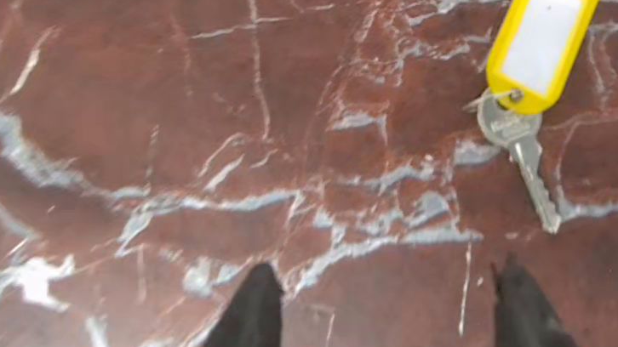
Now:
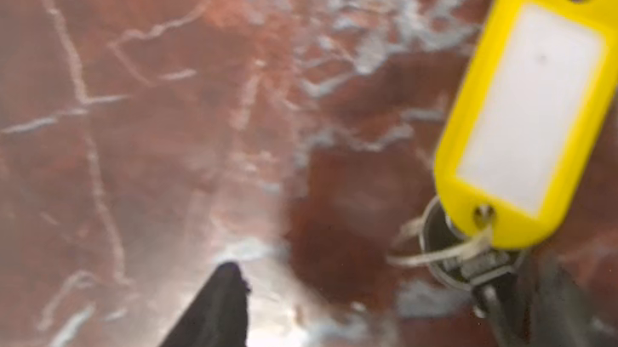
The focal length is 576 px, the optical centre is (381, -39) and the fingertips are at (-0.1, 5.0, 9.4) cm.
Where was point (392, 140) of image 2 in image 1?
[456, 53]
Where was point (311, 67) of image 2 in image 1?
[410, 7]
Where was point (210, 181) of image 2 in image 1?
[337, 75]
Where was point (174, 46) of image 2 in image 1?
out of view
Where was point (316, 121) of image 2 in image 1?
[410, 40]
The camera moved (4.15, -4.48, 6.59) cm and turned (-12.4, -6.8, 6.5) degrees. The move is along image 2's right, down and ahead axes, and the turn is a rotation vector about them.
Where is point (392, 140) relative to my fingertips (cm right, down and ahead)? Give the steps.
Match in image 1: (456, 53)
Lens distortion: small
Corrected for the turn = (456, 53) rotated by (12.4, 6.8, -6.5) degrees = (529, -85)
Parallax in y = -85 − 140 = -225 px
Pixels from centre = -85 − (-39) = -46 px
Depth = (focal length × move down − pixels from centre × move ahead) ÷ parallax = (576 × (-4.48) − (-46) × 6.59) ÷ (-225) = (-2580.48 − (-303.14)) ÷ (-225) = -2277.34 ÷ (-225) = 10.1 cm
Right of the camera ≈ 0.2 cm
Down from the camera ≈ 2.9 cm
Offset = (right, down, depth) − fingertips = (0.2, 2.9, 10.1) − (-0.1, 5.0, 9.4) = (0.3, -2.1, 0.7) cm
Between the fingers? no
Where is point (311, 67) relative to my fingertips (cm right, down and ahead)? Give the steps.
Match in image 1: (410, 7)
Lens distortion: small
Corrected for the turn = (410, 7) rotated by (12.4, 6.8, -6.5) degrees = (478, -126)
Parallax in y = -126 − 67 = -193 px
Pixels from centre = -126 − (-39) = -87 px
Depth = (focal length × move down − pixels from centre × move ahead) ÷ parallax = (576 × (-4.48) − (-87) × 6.59) ÷ (-193) = (-2580.48 − (-573.33)) ÷ (-193) = -2007.15 ÷ (-193) = 10.4 cm
Right of the camera = (x − centre x) × depth ÷ focal length = (311 − 381) × 10.4 ÷ 576 = -1.3 cm
Down from the camera = (y − centre y) × depth ÷ focal length = (67 − (-39)) × 10.4 ÷ 576 = 1.9 cm
Offset = (right, down, depth) − fingertips = (-1.3, 1.9, 10.4) − (-0.1, 5.0, 9.4) = (-1.2, -3.1, 1.0) cm
Between the fingers? no
